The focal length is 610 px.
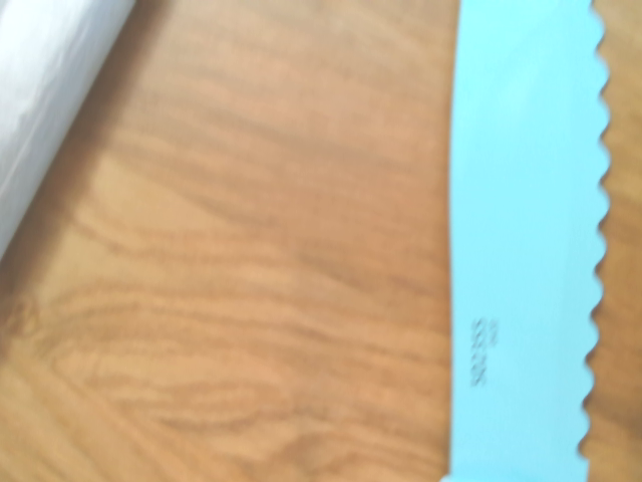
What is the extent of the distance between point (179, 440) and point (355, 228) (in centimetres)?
6.8

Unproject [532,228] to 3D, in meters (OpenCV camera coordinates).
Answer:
(0.051, -0.002, 0.149)

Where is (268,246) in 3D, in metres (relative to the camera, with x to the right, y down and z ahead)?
(-0.013, 0.003, 0.150)

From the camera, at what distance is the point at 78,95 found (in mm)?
144

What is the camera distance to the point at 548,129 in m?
0.148

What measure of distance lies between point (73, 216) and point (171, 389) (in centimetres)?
4.8

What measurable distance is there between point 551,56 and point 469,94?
0.070 feet

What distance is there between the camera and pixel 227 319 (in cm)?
15.0

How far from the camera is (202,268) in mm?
150

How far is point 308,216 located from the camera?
150 mm

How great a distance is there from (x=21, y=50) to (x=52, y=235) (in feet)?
0.141

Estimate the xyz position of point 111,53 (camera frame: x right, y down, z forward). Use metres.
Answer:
(-0.051, -0.044, 0.149)

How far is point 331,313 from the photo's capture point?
0.150 m

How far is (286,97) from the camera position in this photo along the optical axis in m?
0.150

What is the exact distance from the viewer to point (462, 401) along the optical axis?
0.149 m

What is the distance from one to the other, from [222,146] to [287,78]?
2.3cm

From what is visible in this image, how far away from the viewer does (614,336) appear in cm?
15.1

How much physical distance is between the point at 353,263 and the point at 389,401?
3.5cm
